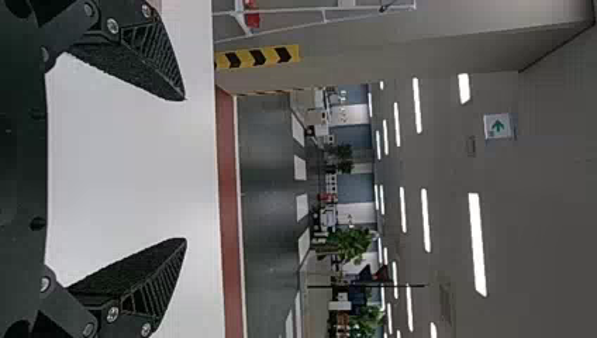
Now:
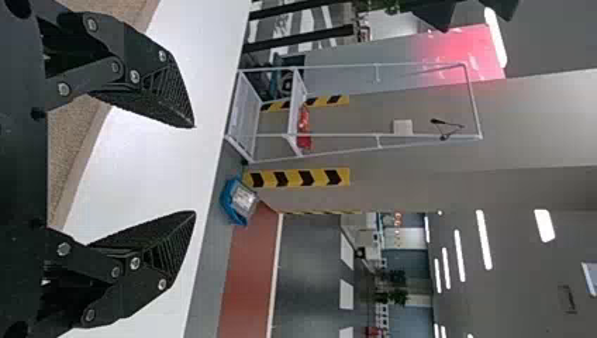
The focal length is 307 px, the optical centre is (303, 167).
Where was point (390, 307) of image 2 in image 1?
[338, 176]
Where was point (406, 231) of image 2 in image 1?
[351, 108]
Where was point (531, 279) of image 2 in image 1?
[450, 135]
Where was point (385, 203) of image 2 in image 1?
[331, 77]
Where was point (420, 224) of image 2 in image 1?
[364, 101]
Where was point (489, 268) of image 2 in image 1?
[419, 131]
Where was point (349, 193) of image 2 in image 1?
[300, 70]
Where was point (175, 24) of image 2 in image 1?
out of view
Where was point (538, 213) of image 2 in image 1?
[461, 77]
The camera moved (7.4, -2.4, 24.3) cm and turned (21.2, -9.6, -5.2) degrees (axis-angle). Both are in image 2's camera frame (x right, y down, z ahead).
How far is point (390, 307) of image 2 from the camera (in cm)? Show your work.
Match in image 1: (338, 176)
Lens distortion: small
Corrected for the turn = (338, 176) rotated by (-21.2, 9.6, 5.2) degrees = (391, 306)
Disparity in x = 391 - 390 = 1 px, too small to triangulate
Estimated depth ≈ 1343.1 cm
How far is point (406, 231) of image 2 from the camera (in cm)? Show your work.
Match in image 1: (351, 108)
Lens distortion: small
Corrected for the turn = (351, 108) rotated by (-21.2, 9.6, 5.2) degrees = (406, 230)
Disparity in y = 230 - 231 = -1 px, too small to triangulate
Estimated depth ≈ 1393.6 cm
